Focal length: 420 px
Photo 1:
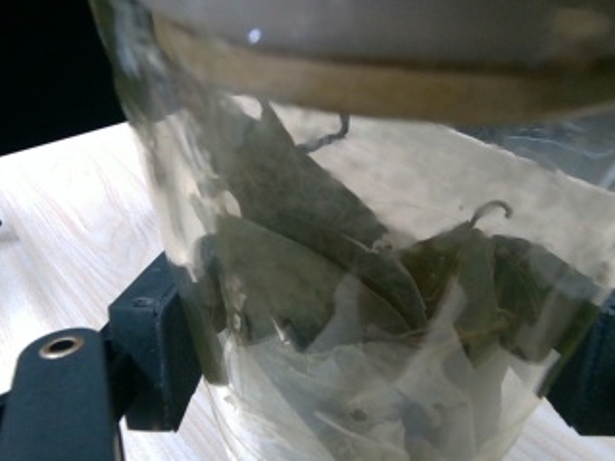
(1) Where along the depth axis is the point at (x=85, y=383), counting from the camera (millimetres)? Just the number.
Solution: 60
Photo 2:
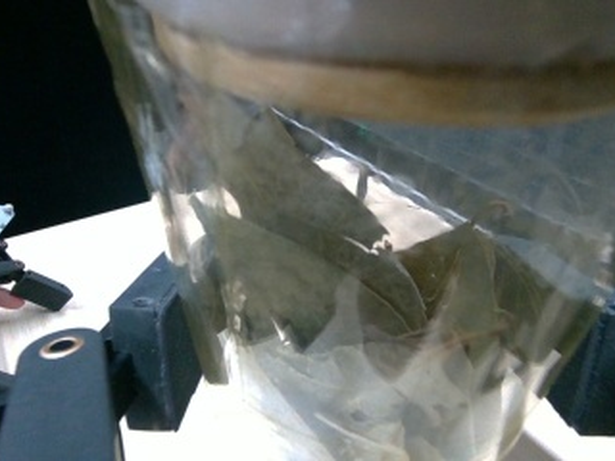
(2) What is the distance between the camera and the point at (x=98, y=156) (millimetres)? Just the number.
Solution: 1133
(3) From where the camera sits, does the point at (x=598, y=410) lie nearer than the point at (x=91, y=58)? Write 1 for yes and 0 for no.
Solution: 1
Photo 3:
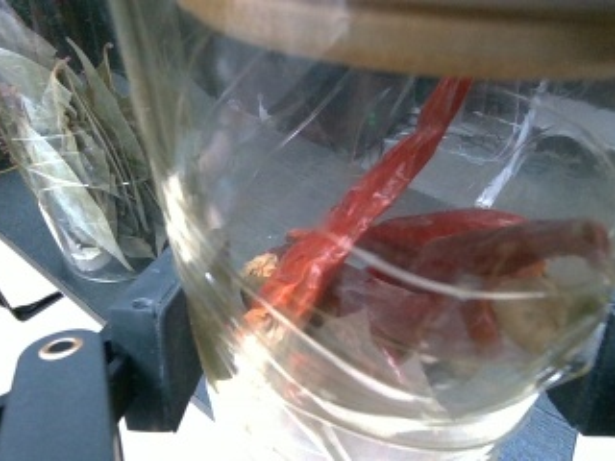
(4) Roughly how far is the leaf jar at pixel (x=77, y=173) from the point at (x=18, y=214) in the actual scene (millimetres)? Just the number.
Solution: 111
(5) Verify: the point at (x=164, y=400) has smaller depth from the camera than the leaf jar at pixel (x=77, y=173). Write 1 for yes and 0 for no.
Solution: 1
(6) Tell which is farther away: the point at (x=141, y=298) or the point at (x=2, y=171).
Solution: point at (x=2, y=171)
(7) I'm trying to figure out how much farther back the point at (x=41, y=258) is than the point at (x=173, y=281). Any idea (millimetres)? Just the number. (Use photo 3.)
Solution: 154
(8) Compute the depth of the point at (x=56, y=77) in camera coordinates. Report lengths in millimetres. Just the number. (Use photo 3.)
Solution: 167
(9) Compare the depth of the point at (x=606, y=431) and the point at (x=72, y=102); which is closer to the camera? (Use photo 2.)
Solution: point at (x=606, y=431)
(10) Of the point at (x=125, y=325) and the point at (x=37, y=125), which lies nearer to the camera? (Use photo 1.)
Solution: point at (x=125, y=325)
